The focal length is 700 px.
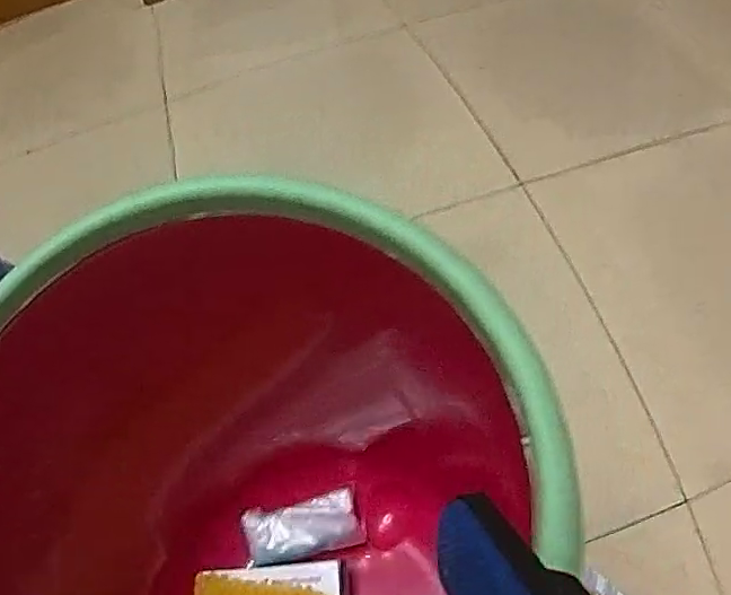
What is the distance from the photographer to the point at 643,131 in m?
1.029

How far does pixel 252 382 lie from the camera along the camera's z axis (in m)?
0.331

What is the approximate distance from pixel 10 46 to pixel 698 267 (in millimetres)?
1695

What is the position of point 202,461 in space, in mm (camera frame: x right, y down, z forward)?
(-88, 91, 370)

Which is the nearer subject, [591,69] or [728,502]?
[728,502]

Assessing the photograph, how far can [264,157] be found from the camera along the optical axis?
112.0 centimetres

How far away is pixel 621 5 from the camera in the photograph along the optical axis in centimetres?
126.4

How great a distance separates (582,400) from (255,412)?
0.522 meters

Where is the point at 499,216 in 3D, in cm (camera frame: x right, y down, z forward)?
(19.1, -11.2, 96.2)

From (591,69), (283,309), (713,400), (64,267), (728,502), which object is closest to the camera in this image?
(64,267)

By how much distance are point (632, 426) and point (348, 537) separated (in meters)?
0.462

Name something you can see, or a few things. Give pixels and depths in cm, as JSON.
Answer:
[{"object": "bin", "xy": [235, 201], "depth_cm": 24.2}]

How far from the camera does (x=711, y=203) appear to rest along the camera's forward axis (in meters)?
0.920

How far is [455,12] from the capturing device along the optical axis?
1.315m

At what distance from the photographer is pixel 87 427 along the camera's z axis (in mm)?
303

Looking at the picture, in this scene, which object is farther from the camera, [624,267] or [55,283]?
[624,267]

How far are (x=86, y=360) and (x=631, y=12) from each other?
1.311 m

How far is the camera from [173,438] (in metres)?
0.345
